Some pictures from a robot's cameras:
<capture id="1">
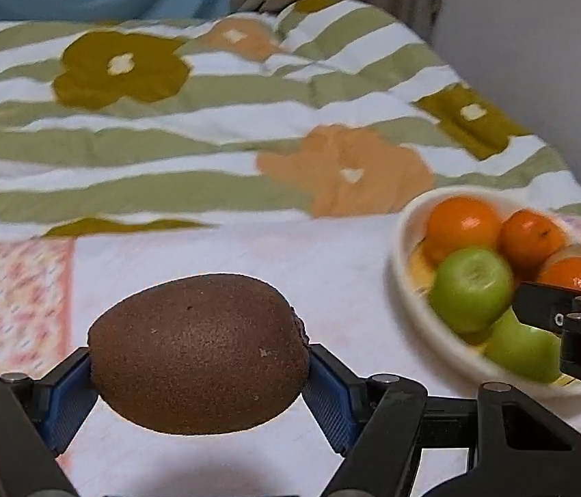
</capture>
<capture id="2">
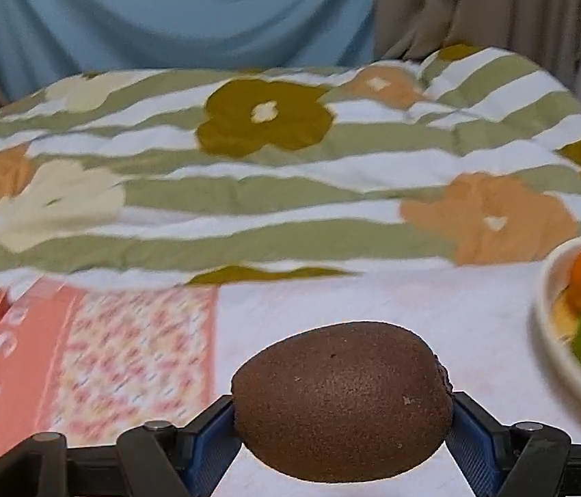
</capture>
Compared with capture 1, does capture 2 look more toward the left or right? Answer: Left
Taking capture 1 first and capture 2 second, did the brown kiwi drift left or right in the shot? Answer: Right
